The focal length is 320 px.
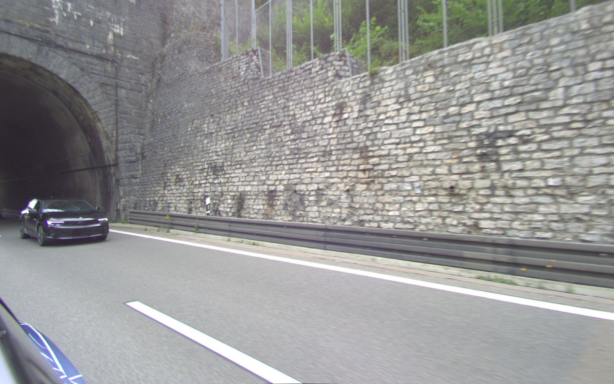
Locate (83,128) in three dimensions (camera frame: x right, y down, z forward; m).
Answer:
(-12.21, -3.40, 17.83)

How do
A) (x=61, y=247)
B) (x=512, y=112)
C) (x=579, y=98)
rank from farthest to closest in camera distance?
(x=61, y=247), (x=512, y=112), (x=579, y=98)

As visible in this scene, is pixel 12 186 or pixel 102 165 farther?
pixel 12 186

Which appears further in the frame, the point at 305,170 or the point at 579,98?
the point at 305,170

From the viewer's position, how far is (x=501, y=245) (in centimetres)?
559

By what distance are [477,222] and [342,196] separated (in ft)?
10.9

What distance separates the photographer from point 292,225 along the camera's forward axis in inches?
347

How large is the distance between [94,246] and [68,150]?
14.7 meters

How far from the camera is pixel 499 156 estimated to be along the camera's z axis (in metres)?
6.19

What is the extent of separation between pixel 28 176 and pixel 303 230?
3167cm

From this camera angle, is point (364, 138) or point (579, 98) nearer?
point (579, 98)

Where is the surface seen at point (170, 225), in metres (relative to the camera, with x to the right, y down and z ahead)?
(-5.48, 1.39, 13.26)

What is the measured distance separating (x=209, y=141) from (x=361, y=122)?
23.5ft

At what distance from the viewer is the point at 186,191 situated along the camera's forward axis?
13.7 m

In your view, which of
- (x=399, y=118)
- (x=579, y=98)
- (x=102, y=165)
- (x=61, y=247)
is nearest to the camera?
(x=579, y=98)

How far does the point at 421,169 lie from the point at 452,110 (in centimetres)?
140

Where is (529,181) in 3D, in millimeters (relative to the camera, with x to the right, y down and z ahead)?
(4163, -169, 5850)

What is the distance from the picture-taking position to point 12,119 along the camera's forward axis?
75.0ft

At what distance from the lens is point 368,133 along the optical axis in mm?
8369

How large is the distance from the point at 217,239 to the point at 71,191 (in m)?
16.8

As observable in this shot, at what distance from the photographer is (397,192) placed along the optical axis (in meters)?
7.56

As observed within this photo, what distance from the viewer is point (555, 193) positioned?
5594 millimetres

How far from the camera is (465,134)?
679 cm
